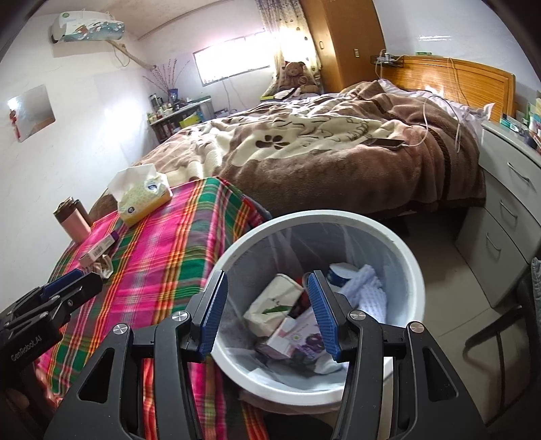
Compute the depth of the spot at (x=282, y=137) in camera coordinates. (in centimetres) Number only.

76.3

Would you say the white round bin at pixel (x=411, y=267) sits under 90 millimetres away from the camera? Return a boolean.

False

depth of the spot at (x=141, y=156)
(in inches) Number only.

76.3

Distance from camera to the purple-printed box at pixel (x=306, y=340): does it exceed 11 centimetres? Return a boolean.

True

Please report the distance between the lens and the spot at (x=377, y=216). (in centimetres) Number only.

56.8

